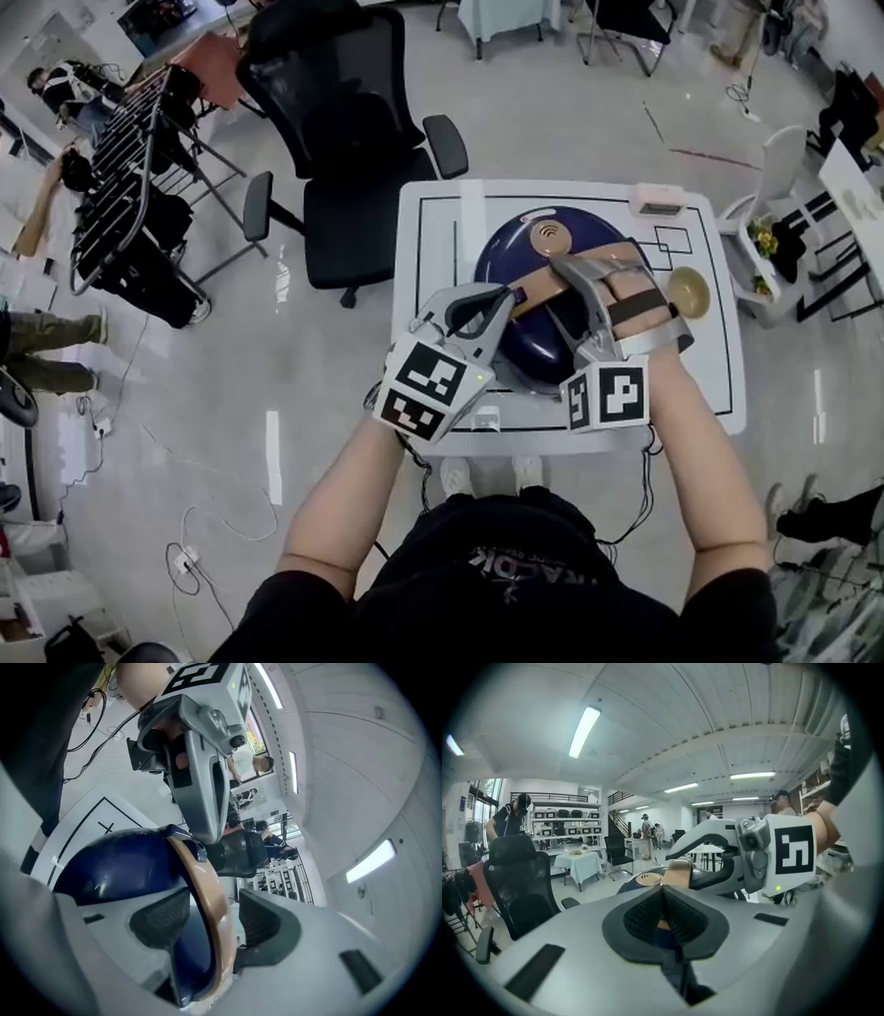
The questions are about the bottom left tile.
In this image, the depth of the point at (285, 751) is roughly 241 centimeters.
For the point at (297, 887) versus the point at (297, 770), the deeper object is the point at (297, 887).
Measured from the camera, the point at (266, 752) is 296 centimeters away.
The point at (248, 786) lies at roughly 396 centimeters from the camera.
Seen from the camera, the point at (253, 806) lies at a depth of 464 centimeters.
